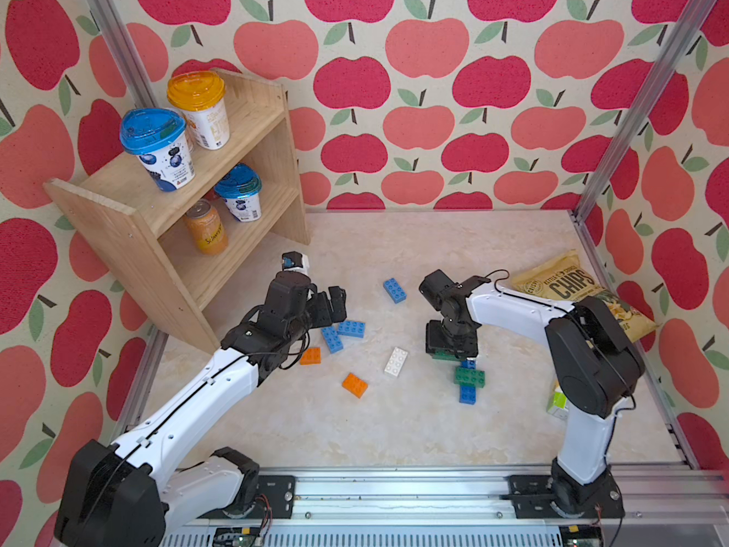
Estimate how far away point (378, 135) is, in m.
1.08
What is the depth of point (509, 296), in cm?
63.7
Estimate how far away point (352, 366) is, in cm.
92.8
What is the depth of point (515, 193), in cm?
123.3
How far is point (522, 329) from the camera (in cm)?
60.2
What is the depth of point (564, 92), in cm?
98.6
